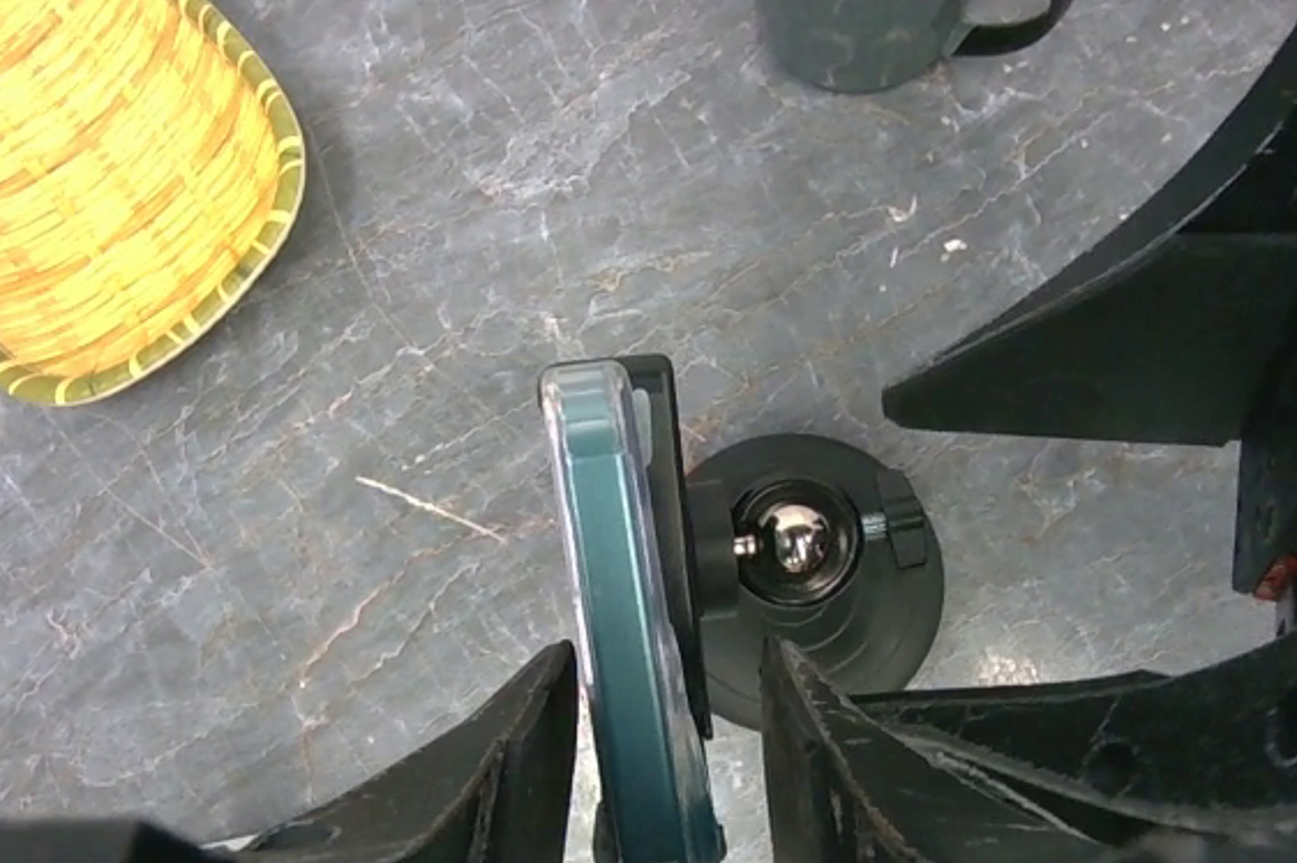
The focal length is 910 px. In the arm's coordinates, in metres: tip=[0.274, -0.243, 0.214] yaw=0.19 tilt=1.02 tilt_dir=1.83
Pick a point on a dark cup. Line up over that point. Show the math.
Dark cup: pixel (845, 42)
Where the gripper would land: (667, 665)
Error right in the picture ~ 0.047 m
Error up in the picture ~ 0.223 m
Picture right, in the arm's axes = (cos(yaw), sin(yaw)) = (cos(0.19), sin(0.19)) = (0.982, 0.189)
Picture up, in the arm's axes = (-sin(yaw), cos(yaw)) = (-0.189, 0.982)
Move = error right * picture right + error up * picture up = 0.047 * (0.982, 0.189) + 0.223 * (-0.189, 0.982) = (0.004, 0.228) m
New position = tip + move = (0.274, -0.243) + (0.004, 0.228) = (0.278, -0.015) m
Length of the move = sqrt(0.004**2 + 0.228**2) = 0.228 m
Lined up already (within 0.02 m)? 0.228 >= 0.02, so no
